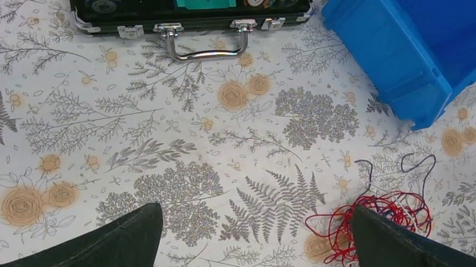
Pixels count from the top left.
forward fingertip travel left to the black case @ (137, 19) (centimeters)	29.7
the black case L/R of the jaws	left
